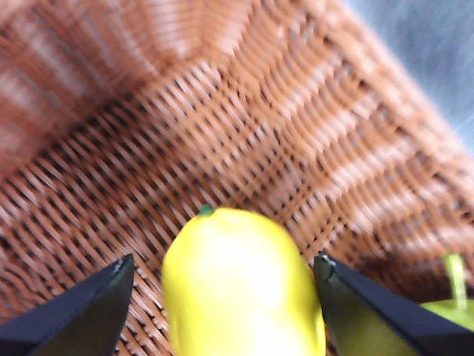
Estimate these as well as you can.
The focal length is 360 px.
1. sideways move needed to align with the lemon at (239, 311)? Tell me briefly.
Should be 4 mm right.
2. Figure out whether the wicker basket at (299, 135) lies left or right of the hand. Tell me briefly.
Right, I think.
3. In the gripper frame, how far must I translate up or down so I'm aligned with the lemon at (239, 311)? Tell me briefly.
You need 2 mm down.
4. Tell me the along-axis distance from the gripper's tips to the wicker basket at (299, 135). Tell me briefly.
Approx. 55 mm.
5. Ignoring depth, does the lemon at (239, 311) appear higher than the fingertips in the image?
No.
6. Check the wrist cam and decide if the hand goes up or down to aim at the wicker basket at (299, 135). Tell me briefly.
Looks like up.
